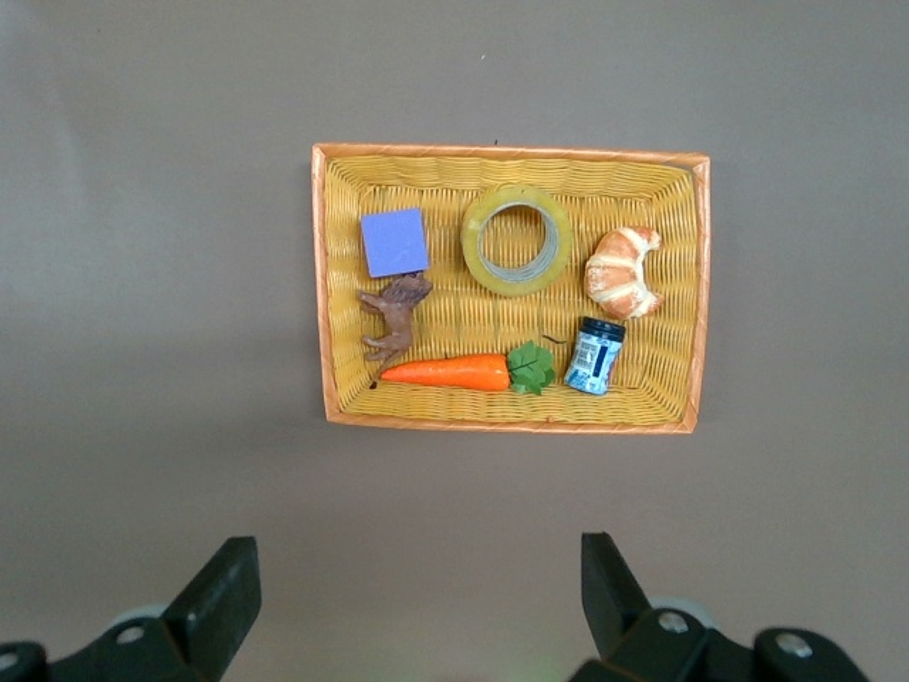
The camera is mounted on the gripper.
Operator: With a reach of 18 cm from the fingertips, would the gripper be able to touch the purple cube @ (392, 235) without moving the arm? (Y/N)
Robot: N
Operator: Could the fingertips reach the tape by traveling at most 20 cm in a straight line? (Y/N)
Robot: N
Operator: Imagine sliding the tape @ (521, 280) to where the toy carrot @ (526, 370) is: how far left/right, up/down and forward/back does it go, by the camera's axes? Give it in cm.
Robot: right by 1, down by 10, forward by 1
